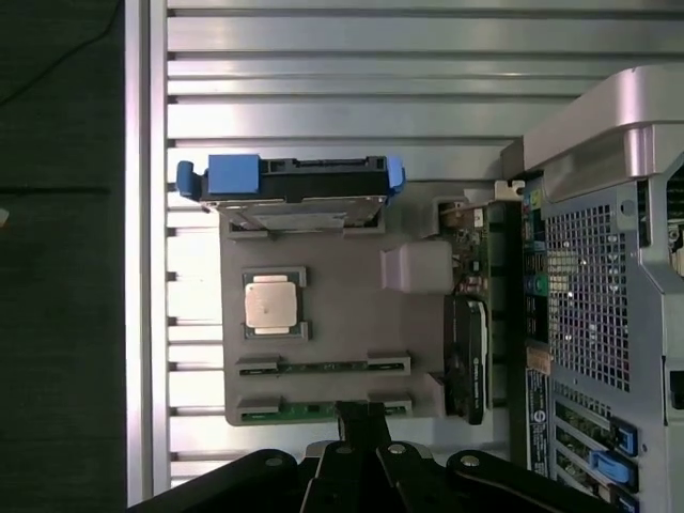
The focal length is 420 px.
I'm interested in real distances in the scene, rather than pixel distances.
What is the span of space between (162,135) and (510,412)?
15.61 inches

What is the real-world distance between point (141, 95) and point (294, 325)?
249mm

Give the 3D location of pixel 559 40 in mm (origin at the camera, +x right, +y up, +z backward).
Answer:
(204, 207, -389)

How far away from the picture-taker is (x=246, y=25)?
38.1cm

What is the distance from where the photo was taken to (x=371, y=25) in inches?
15.15

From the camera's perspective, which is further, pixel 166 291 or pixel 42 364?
pixel 42 364

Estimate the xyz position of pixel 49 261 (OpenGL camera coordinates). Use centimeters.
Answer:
(-84.6, 0.1, -120.8)

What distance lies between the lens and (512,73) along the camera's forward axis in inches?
15.26

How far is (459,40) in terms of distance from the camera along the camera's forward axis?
0.39 metres

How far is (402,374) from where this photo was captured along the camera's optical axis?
34.8cm

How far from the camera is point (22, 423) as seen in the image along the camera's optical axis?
1.19 m

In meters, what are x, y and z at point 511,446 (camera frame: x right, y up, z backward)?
(0.152, -0.164, -0.371)

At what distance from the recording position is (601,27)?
390 millimetres

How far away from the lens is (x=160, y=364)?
37.2 cm

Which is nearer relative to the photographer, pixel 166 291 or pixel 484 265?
pixel 484 265

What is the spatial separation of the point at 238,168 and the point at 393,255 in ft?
0.47

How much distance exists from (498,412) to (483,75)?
0.31 metres

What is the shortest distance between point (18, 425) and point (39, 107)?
0.93m

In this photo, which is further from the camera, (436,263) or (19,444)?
(19,444)

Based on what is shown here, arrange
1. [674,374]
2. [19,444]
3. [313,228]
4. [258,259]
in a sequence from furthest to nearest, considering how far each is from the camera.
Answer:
[19,444] → [258,259] → [313,228] → [674,374]

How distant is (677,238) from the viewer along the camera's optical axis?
0.36m

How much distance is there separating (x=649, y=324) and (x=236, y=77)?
36.4 cm

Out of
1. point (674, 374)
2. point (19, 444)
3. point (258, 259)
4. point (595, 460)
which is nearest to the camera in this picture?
point (674, 374)
